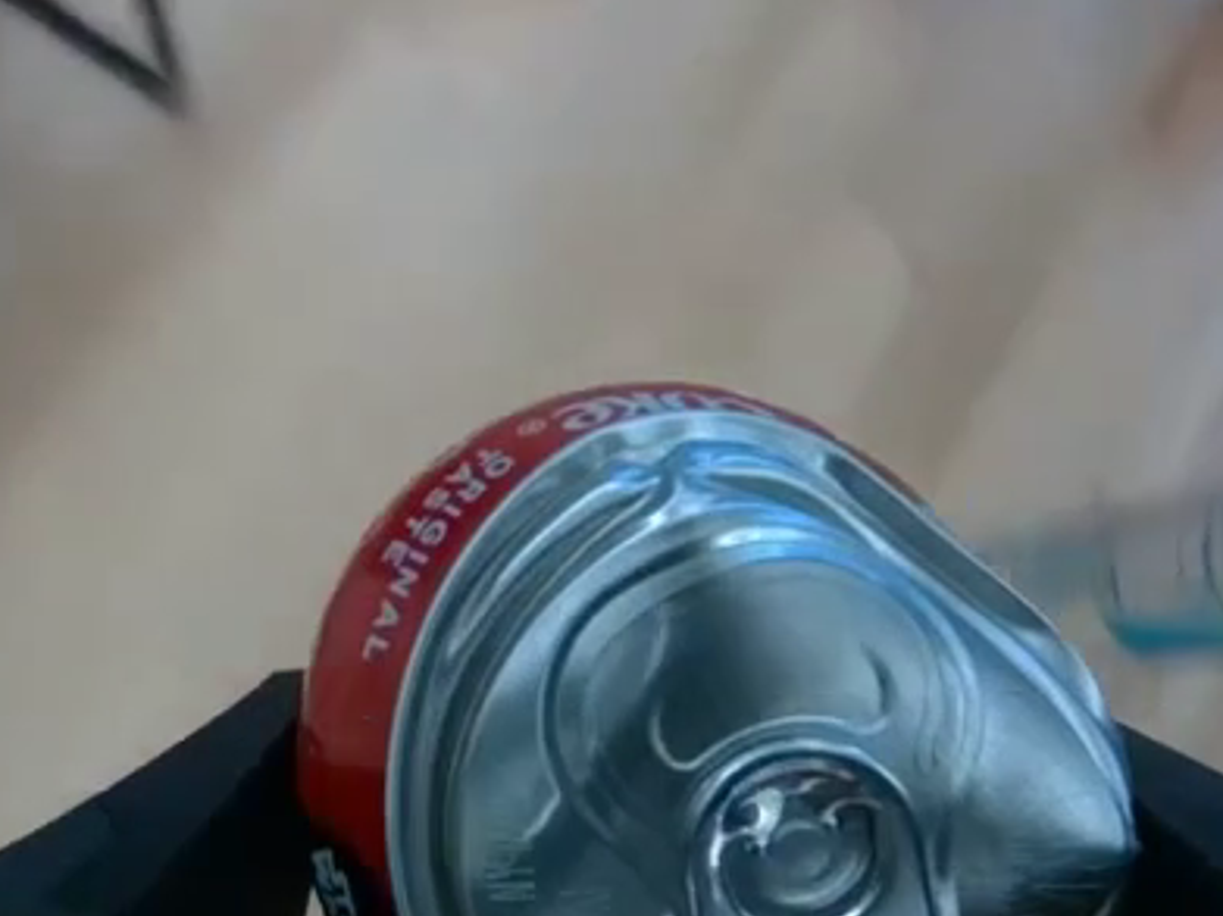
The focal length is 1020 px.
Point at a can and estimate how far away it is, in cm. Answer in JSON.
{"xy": [714, 780], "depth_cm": 7.0}
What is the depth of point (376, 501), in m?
0.356
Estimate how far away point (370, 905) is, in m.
0.073
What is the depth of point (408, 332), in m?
0.369
